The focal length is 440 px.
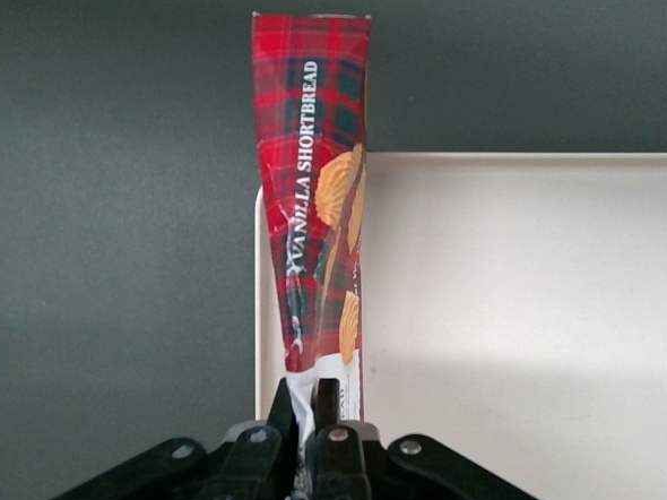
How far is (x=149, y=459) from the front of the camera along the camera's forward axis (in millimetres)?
105

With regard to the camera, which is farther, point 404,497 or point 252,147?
point 252,147

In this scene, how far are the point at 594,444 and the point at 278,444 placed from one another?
0.239m

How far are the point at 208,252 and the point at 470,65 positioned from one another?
7.99 inches

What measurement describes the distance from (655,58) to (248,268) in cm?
29.3

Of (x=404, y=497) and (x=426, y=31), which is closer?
(x=404, y=497)

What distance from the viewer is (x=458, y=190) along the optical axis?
0.273 m

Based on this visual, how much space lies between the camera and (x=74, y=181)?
26.9 centimetres

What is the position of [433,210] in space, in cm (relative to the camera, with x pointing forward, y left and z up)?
(27.2, -6.2, 2.4)

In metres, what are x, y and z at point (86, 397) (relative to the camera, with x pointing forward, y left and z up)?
(0.260, 0.147, -0.088)

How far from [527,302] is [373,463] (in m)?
0.194

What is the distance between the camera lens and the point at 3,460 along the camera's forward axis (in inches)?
10.08

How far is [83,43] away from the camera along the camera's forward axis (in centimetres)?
27.6

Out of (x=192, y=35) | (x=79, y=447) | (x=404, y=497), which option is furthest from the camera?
(x=192, y=35)

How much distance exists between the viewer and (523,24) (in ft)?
0.926

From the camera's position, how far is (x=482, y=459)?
0.261 meters

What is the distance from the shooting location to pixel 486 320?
0.876 ft

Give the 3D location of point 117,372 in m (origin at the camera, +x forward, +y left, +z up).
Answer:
(0.261, 0.130, -0.073)

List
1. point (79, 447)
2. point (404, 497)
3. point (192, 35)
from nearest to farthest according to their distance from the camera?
point (404, 497) → point (79, 447) → point (192, 35)

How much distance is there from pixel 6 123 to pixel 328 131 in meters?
0.245

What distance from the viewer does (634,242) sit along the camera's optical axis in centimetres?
27.2

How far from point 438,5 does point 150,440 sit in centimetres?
32.4
